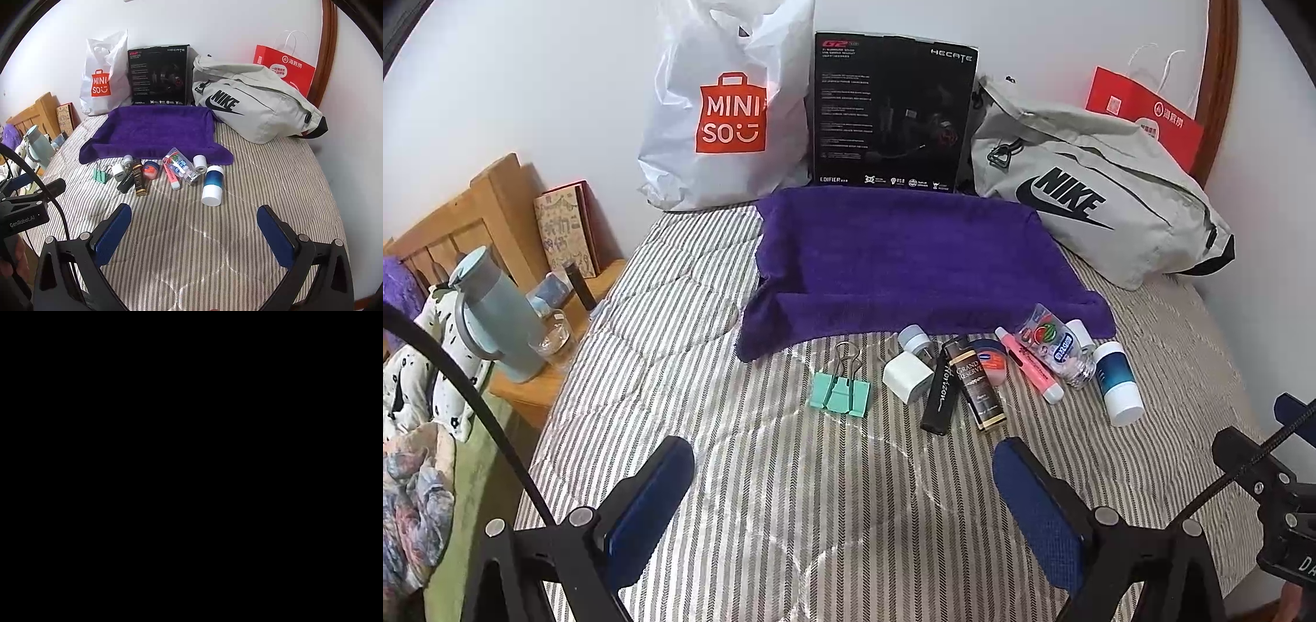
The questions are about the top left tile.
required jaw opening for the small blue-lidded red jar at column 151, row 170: 1.5 inches
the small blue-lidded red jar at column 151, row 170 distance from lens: 11.8 inches
